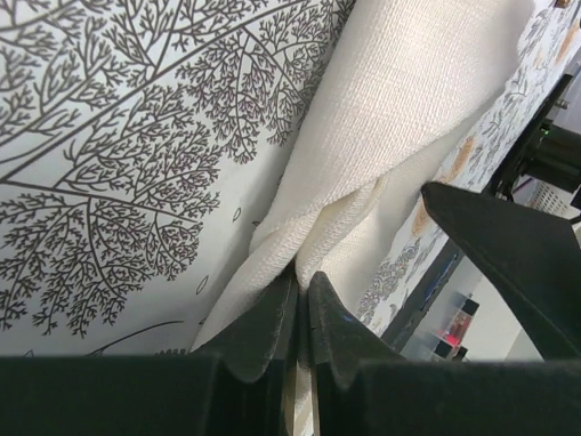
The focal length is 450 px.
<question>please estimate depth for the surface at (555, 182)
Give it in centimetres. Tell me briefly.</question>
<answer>The depth is 47.7 cm.</answer>
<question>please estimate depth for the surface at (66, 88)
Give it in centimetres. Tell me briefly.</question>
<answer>The depth is 6.9 cm.</answer>
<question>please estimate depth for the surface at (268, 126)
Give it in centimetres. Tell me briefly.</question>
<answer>The depth is 11.2 cm.</answer>
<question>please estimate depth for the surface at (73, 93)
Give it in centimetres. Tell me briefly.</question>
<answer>The depth is 7.0 cm.</answer>
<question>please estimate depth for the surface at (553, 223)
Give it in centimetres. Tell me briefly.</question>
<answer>The depth is 17.9 cm.</answer>
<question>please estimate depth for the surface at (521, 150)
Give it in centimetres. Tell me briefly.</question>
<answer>The depth is 46.1 cm.</answer>
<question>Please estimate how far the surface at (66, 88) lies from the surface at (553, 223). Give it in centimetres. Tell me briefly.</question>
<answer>18.1 cm</answer>
